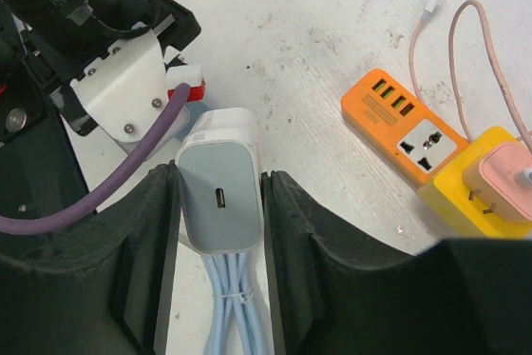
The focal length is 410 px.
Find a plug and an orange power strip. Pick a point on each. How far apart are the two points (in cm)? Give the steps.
Plug: at (524, 197), depth ≈ 21.7 cm
Orange power strip: at (405, 130), depth ≈ 34.0 cm
Difference in the image plane ≈ 3.6 cm
Depth difference = 34.0 − 21.7 = 12.3 cm
Total distance = √(difference in the image plane² + depth difference²) = √(3.6² + 12.3²) = 12.8 cm
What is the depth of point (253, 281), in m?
0.367
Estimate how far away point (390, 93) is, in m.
0.351
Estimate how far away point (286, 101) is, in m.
0.409
